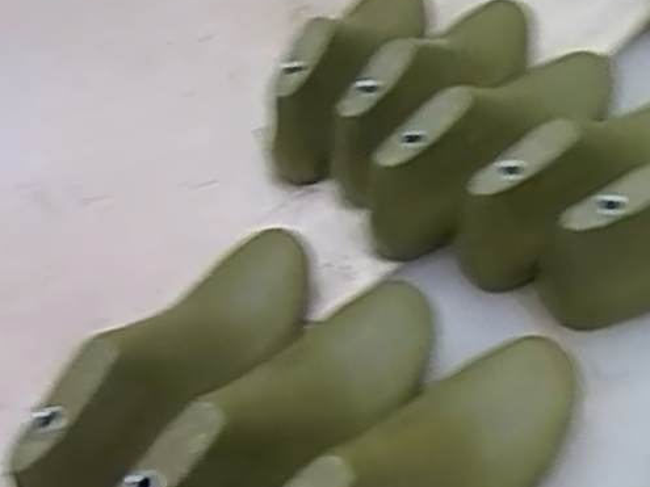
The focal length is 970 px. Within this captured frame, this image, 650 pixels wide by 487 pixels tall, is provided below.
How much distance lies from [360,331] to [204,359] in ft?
0.30

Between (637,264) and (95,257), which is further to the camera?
(95,257)

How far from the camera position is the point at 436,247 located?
659 millimetres

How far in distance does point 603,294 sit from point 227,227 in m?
0.27

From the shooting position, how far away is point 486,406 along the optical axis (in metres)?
0.54

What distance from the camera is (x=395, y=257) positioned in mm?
657

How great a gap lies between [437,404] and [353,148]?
0.22 meters

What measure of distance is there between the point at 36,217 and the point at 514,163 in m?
0.36

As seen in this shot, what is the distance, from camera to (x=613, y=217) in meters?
0.57

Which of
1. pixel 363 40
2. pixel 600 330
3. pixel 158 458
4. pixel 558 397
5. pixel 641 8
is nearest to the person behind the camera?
pixel 158 458

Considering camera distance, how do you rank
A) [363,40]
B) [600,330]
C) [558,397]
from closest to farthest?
1. [558,397]
2. [600,330]
3. [363,40]

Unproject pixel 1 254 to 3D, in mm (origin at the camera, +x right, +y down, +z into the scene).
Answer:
(-232, 8, 710)

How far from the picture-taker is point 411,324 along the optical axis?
56.6 cm

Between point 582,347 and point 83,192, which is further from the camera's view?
point 83,192

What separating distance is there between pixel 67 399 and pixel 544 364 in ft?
0.86

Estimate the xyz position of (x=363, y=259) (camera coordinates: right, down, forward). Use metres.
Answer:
(0.026, 0.011, 0.659)

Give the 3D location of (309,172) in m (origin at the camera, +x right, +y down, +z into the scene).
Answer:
(-0.012, -0.053, 0.731)

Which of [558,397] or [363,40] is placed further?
[363,40]

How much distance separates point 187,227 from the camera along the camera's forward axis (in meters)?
0.70

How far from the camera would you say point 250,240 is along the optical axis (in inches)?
25.49

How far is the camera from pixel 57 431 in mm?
496

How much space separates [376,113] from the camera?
66.9 cm

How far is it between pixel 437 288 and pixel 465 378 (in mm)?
96
